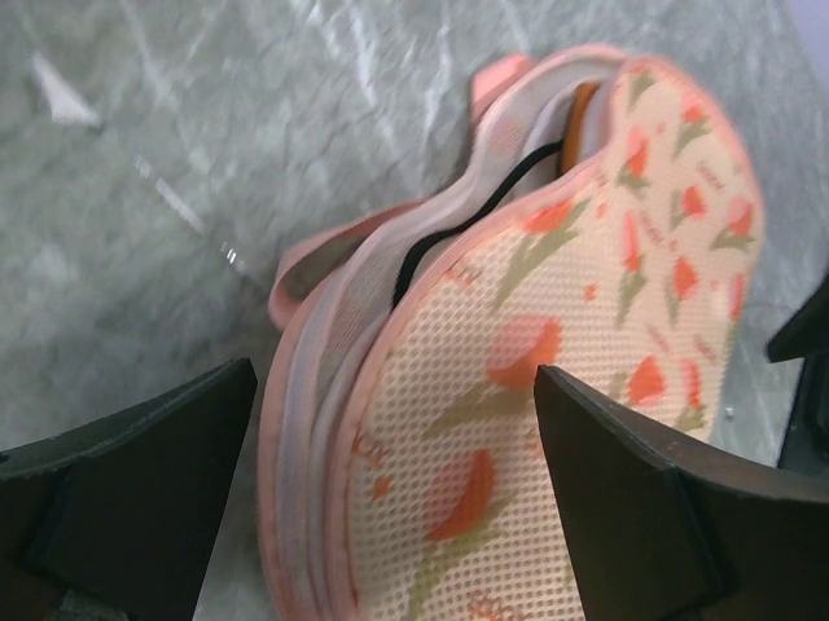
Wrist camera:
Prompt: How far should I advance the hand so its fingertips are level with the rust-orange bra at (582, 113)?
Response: 10.9 centimeters

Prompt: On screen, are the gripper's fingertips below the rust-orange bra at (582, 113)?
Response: yes

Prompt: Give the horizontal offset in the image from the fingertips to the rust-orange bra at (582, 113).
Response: right: 7.2 centimeters

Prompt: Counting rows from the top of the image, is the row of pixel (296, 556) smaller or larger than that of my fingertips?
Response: larger

